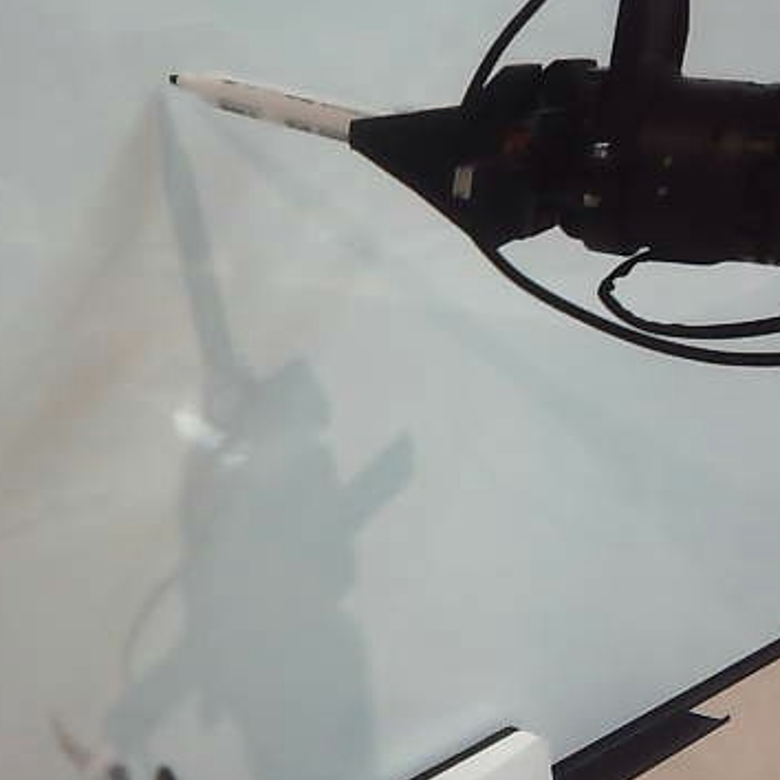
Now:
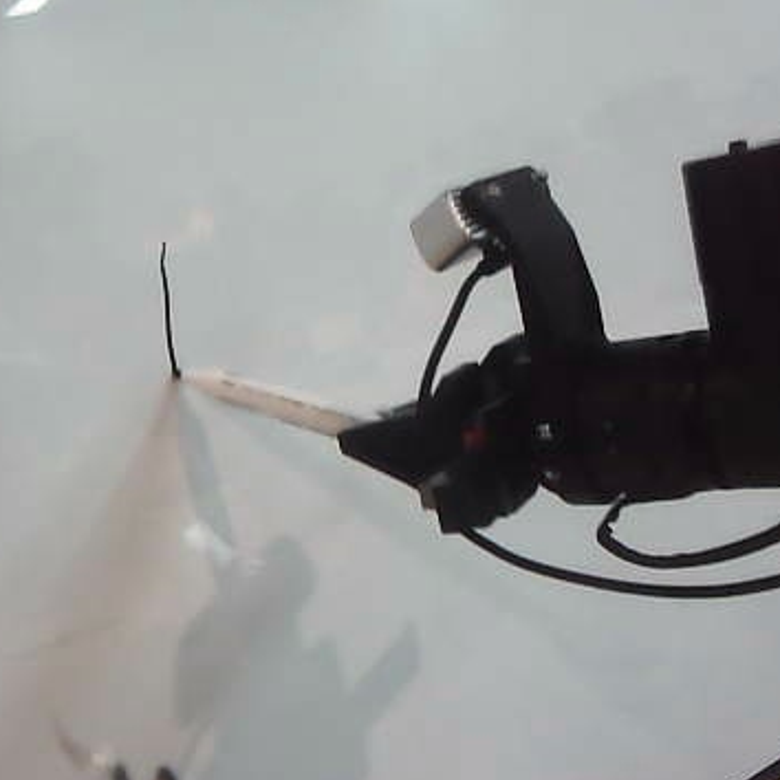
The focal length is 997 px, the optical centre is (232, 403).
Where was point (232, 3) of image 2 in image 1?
out of view
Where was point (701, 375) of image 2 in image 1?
moved
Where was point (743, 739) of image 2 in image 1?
[730, 626]
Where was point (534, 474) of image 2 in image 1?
moved
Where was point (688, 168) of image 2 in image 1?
moved
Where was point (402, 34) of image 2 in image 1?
out of view
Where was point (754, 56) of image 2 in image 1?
out of view
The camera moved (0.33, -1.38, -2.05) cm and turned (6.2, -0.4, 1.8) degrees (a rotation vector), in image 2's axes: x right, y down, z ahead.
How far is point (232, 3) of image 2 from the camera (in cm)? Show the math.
In image 1: out of view, so can't triangulate
Depth ≈ 50.5 cm
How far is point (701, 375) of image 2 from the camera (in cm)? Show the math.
In image 1: it moved, so can't triangulate
Depth ≈ 33.0 cm
